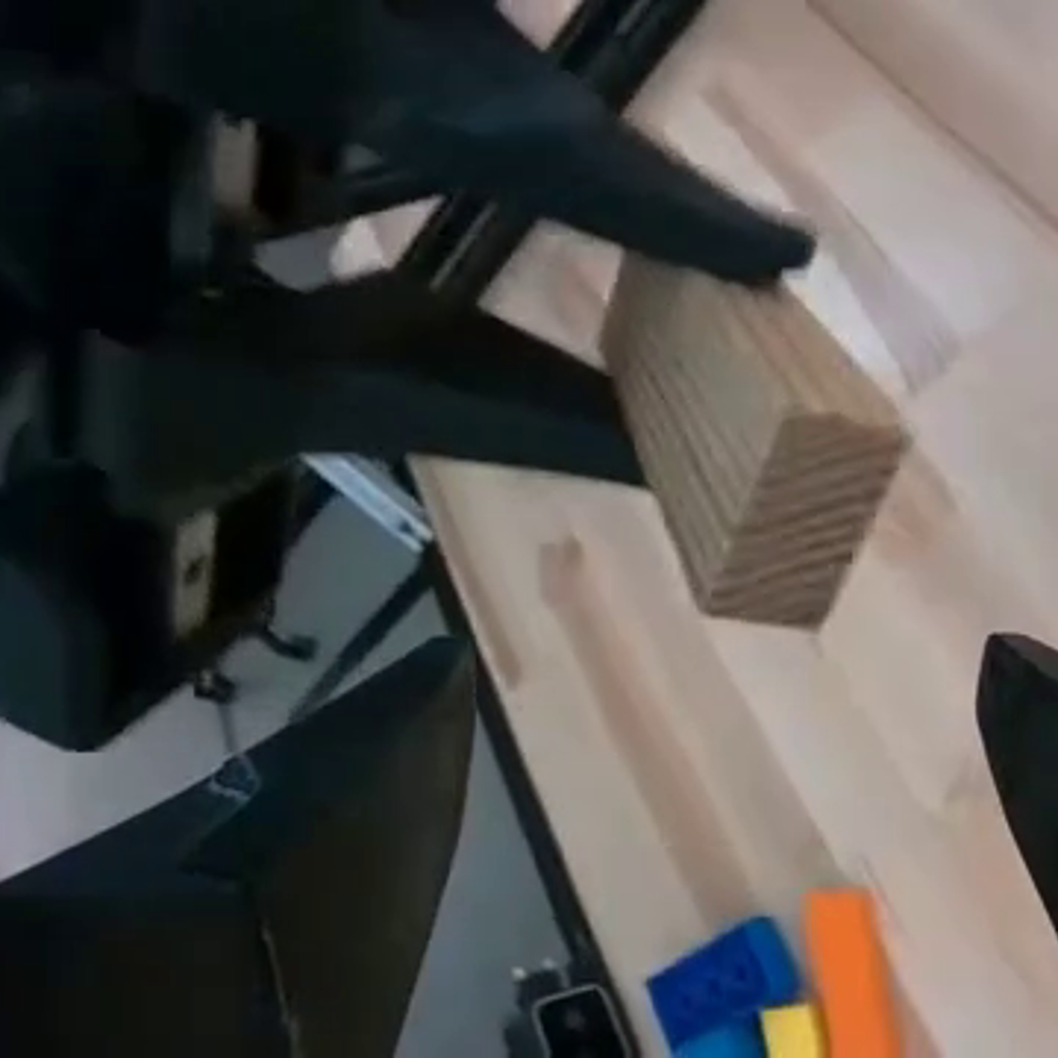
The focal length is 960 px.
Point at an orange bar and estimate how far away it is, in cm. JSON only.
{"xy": [844, 927], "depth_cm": 37.8}
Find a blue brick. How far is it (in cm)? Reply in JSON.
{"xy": [733, 980], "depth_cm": 39.5}
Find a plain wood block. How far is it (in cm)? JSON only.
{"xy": [765, 424], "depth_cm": 8.7}
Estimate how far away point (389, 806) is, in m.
0.078
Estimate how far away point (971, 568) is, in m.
0.382
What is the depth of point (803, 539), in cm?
8.7
